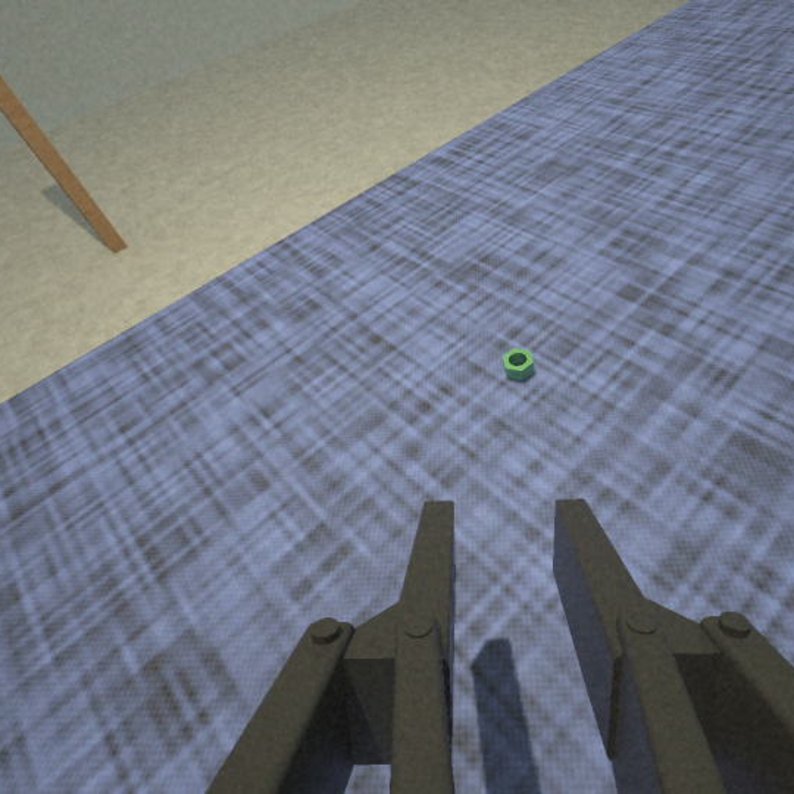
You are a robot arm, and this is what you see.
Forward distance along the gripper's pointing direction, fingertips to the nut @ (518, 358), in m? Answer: The nut @ (518, 358) is 0.114 meters ahead.
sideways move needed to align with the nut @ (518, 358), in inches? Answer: About 0.6 inches to the right.
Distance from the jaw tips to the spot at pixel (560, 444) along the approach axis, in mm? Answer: Close to 76 millimeters.
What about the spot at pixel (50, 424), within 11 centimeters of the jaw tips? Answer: no
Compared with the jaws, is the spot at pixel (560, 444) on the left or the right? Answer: Right, that's it.
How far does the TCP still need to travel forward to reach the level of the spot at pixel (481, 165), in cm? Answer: I'd say 27.8 centimeters.
